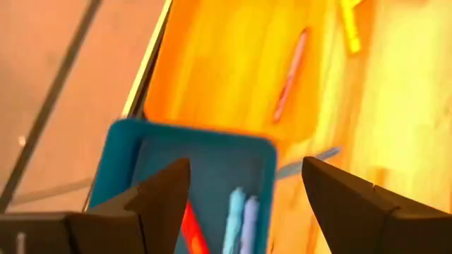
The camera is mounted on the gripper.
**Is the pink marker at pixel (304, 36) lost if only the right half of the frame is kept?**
no

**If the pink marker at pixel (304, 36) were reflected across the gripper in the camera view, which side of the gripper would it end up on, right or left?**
left

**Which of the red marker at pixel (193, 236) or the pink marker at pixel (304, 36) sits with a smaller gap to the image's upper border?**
the pink marker

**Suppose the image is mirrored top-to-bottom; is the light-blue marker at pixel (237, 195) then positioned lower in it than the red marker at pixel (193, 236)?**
yes

